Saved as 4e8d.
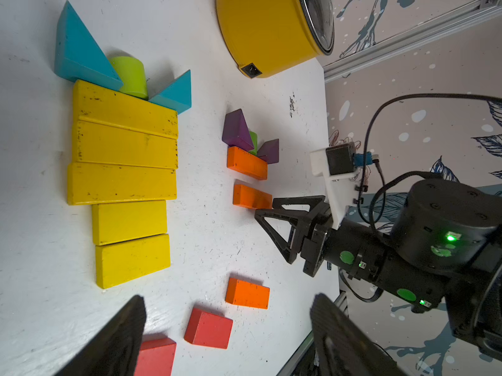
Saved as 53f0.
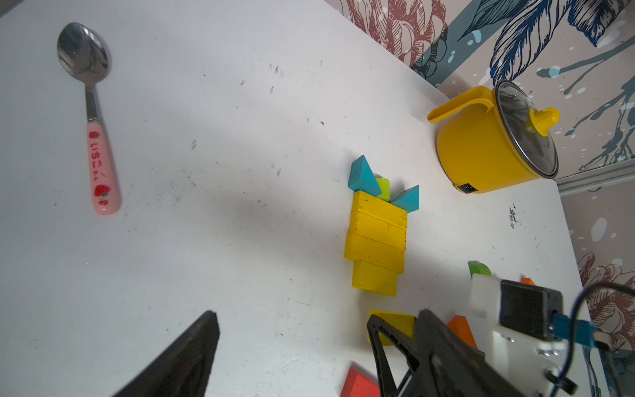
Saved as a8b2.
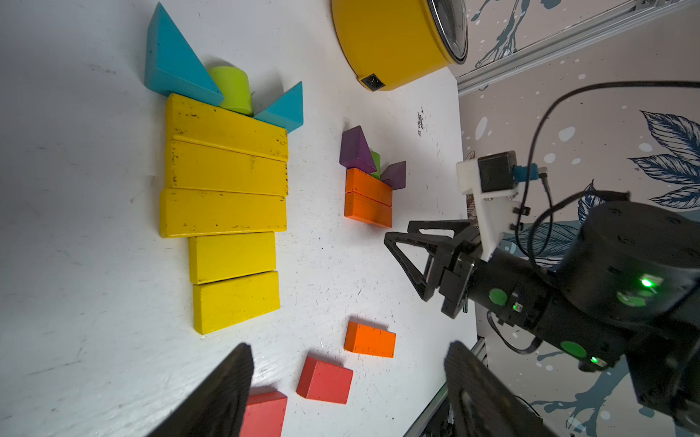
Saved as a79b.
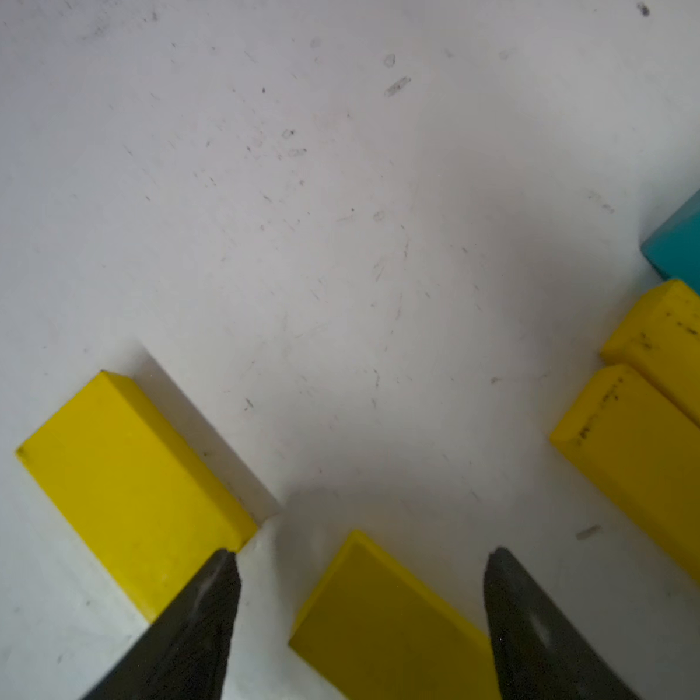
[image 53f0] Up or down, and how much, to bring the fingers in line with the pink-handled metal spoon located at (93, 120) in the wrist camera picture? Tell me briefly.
Looks like 5.2 cm up.
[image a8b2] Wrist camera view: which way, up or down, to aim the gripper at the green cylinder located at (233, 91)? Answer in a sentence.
Go up.
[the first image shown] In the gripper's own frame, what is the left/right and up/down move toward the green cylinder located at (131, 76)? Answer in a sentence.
Move 8.6 cm to the left and 8.3 cm up.
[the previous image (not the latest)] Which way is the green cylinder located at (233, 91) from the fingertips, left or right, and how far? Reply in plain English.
9.0 cm to the left to line up with the green cylinder located at (233, 91).
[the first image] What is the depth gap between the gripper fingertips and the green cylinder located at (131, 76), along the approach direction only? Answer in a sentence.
The green cylinder located at (131, 76) is 14.8 cm ahead.
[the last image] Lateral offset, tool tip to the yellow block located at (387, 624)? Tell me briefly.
Estimate: 0.6 cm to the right.
